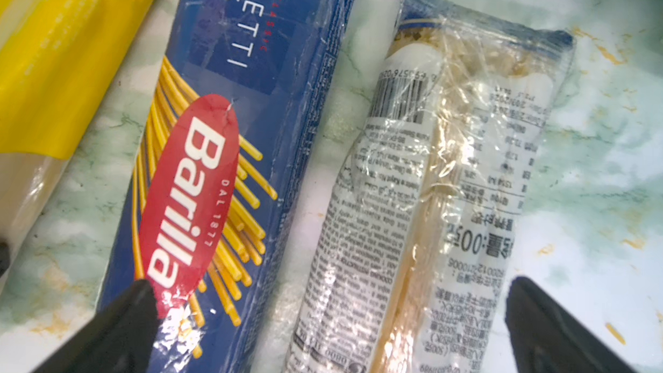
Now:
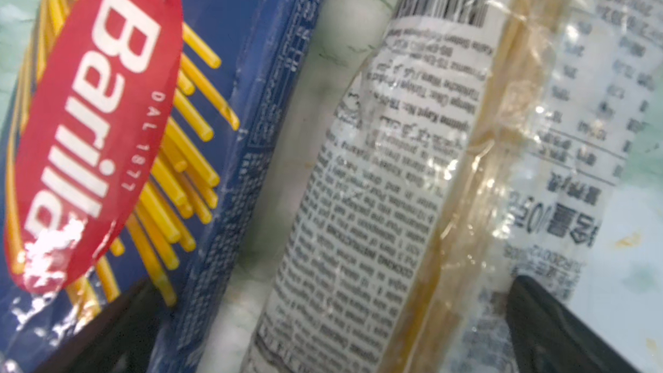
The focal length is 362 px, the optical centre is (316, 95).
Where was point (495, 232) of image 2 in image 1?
[441, 250]
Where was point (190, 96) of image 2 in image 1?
[245, 180]
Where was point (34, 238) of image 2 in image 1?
[153, 281]
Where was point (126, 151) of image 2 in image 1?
[207, 220]
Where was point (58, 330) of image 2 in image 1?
[166, 345]
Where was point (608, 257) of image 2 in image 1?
[533, 262]
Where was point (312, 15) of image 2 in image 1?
[317, 118]
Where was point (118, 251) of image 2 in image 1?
[202, 289]
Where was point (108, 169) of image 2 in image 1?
[196, 232]
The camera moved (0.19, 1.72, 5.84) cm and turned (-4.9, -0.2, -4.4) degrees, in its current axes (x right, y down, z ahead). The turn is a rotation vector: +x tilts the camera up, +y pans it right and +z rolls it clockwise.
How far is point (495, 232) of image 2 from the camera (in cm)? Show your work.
Same point in image 1: (441, 250)
Lens distortion: small, but non-square pixels can throw off triangulation
Depth: about 8.9 cm
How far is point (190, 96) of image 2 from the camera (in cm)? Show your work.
Same point in image 1: (245, 180)
Lens distortion: small
Without the rotation = (245, 180) rotated by (4.9, 0.2, 4.4) degrees = (242, 142)
Parallax in x = 242 - 190 = 52 px
Pixels from centre = 242 - 316 = -74 px
Depth = (focal length * move right - pixels from centre * move ahead) / parallax = (362 * 0.19 - (-74) * 5.84) / 52 = (68.78 - (-432.16)) / 52 = 500.94 / 52 = 9.6 cm
